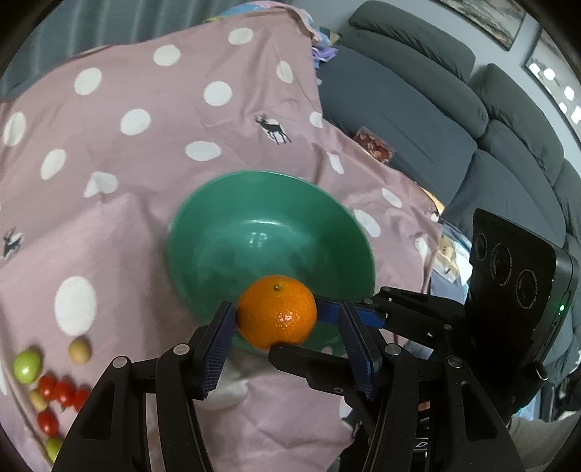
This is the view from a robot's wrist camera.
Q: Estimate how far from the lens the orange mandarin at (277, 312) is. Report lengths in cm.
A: 10.9 cm
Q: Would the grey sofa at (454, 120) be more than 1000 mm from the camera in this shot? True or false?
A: false
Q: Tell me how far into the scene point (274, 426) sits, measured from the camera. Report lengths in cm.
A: 16.3 cm
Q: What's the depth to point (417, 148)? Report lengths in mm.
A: 559 mm
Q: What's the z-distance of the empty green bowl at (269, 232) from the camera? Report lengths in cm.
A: 30.0 cm
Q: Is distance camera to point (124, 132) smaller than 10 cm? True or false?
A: false
